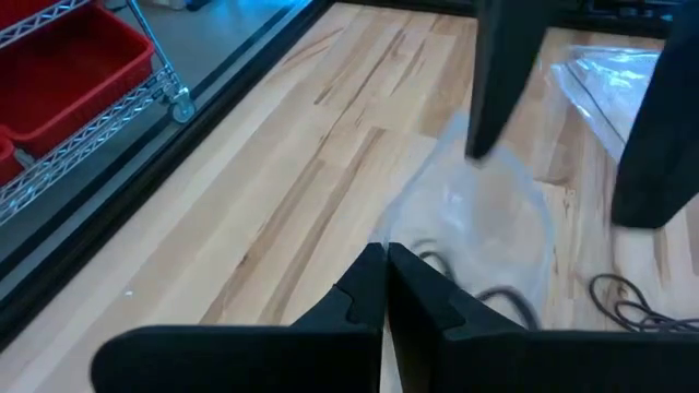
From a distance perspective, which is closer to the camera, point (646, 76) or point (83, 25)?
point (646, 76)

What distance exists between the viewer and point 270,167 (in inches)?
15.45

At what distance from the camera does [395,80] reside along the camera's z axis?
1.533 feet

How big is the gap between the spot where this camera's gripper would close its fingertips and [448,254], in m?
0.20

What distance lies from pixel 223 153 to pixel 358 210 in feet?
0.60

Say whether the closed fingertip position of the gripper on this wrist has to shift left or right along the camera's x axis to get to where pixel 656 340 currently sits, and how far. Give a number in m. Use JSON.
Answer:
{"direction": "right", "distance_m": 0.019}

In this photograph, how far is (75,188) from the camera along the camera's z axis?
1.34 meters

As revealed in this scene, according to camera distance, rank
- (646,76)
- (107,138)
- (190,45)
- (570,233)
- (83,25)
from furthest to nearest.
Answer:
1. (190,45)
2. (83,25)
3. (107,138)
4. (646,76)
5. (570,233)

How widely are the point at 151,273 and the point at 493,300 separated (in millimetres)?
299

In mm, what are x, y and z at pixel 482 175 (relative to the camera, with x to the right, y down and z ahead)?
(128, -24, 349)

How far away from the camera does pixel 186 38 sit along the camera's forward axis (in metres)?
2.29

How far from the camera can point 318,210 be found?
0.35 meters

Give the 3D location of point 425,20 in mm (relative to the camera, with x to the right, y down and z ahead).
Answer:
(115, -284, 555)

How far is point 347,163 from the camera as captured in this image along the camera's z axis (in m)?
0.38

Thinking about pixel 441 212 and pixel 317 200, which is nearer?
pixel 441 212

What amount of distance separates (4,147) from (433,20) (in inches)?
51.79

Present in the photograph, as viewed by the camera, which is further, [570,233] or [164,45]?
[164,45]

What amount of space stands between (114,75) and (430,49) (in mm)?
1324

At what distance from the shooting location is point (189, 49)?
2200 mm

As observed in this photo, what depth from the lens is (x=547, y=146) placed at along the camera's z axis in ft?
1.22

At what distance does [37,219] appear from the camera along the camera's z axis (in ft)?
4.07

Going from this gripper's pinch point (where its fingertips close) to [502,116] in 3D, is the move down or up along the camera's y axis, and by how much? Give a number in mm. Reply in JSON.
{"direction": "up", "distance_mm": 38}

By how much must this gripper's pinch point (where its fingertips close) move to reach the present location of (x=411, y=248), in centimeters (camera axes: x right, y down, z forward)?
(4.1, 2.4, 19.9)

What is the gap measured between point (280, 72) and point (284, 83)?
0.098 feet

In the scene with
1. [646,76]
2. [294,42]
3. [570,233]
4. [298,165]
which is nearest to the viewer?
[570,233]

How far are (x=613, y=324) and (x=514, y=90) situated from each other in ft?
0.87

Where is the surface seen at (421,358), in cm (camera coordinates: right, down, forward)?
(1.3, 3.1, 6.9)
